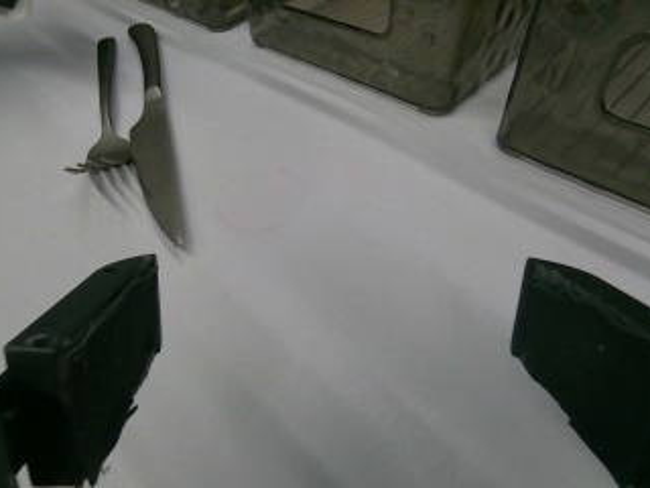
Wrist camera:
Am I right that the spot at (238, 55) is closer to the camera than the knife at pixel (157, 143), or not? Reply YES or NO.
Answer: NO
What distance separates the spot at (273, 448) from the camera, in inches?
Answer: 4.9
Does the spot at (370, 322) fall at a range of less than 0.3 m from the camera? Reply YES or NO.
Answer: YES
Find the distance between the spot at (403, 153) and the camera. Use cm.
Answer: 20.7
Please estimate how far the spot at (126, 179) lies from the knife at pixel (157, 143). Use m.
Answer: 0.026
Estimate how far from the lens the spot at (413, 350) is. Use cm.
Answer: 14.4
